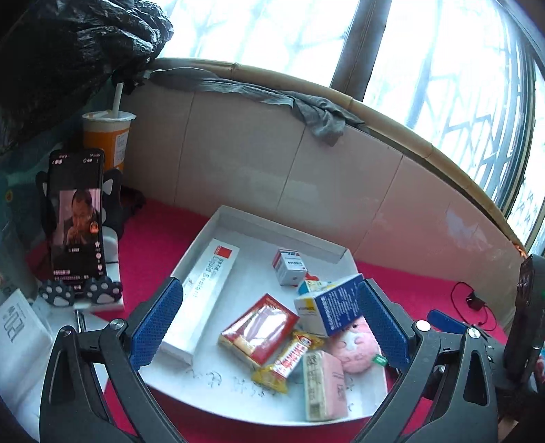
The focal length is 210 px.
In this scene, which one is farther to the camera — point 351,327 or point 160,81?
point 160,81

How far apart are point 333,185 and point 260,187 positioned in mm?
133

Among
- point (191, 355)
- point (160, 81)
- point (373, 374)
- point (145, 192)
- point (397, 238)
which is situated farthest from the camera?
point (397, 238)

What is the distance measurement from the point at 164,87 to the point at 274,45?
0.335 meters

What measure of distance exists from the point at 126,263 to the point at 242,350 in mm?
190

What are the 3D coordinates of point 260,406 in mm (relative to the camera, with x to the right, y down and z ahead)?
(-11, 177, 146)

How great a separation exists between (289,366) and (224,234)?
0.245 m

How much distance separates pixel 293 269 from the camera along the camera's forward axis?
295 mm

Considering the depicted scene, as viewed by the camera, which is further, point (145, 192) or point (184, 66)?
point (145, 192)

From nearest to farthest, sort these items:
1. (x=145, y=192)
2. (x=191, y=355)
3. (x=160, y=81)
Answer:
(x=191, y=355) < (x=160, y=81) < (x=145, y=192)

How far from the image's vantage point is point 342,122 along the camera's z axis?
0.315 meters

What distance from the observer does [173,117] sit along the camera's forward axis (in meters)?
0.311

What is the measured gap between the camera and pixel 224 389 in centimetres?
15.2

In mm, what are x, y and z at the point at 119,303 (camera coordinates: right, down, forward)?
(-166, 89, 174)

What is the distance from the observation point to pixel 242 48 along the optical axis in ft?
1.380

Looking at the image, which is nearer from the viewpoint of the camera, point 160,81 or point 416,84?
point 160,81

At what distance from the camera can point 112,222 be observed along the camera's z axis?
21.4 cm

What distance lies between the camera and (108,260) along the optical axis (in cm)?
20.7

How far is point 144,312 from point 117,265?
0.200 metres

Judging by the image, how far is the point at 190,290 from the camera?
0.691ft

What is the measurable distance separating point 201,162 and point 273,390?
356 millimetres

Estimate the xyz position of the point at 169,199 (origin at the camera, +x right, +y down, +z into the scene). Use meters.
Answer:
(-0.203, -0.044, 0.383)

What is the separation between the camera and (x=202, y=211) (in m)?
0.396
